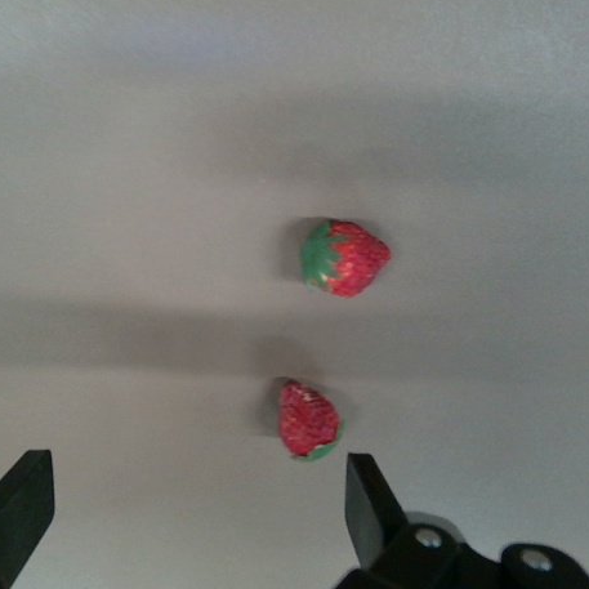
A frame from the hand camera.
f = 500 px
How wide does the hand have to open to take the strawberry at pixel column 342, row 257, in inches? 1.2in
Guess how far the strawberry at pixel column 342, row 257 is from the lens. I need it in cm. 19.2cm
